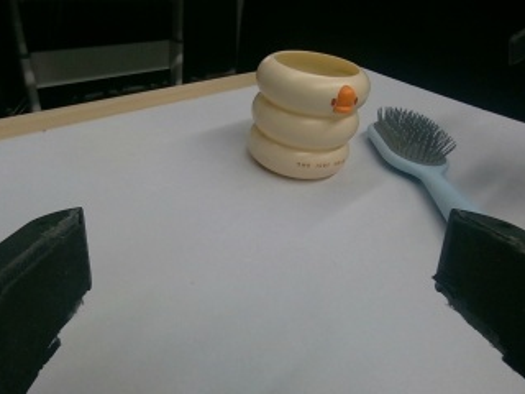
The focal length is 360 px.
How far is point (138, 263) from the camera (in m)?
0.240
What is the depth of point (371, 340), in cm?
21.2
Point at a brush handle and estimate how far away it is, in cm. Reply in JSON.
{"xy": [437, 179], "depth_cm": 34.2}
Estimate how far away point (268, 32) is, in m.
1.609
